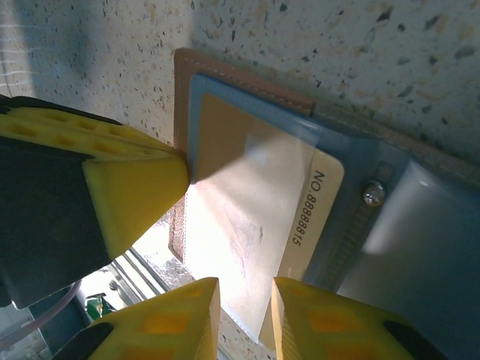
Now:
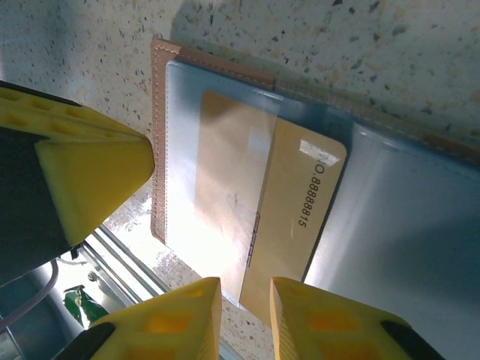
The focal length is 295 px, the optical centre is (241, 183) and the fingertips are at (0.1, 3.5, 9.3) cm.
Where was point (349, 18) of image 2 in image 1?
[398, 37]
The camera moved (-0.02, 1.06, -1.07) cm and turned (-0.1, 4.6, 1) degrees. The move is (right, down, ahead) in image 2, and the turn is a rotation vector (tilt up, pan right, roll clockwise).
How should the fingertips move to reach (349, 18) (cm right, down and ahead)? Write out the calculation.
Match in image 1: (398, 37)
Lens distortion: small
Corrected for the turn = (398, 37) rotated by (0.1, -4.6, -1) degrees = (366, 39)
Disparity in y = 39 − 18 = 21 px
Pixels from centre = 39 − 183 = -144 px
Depth = (focal length × move down − pixels from centre × move ahead) ÷ disparity = (295 × 1.06 − (-144) × (-1.07)) ÷ 21 = (312.7 − 154.08) ÷ 21 = 158.62 ÷ 21 = 7.6 cm
Right of the camera = (x − centre x) × depth ÷ focal length = (349 − 241) × 7.6 ÷ 295 = 2.8 cm
Down from the camera = (y − centre y) × depth ÷ focal length = (18 − 183) × 7.6 ÷ 295 = -4.3 cm
From the fingertips = (right, down, depth) − fingertips = (2.8, -4.3, 7.6) − (0.1, 3.5, 9.3) = (2.7, -7.8, -1.7) cm
Would closing now pinch that exact spot? no
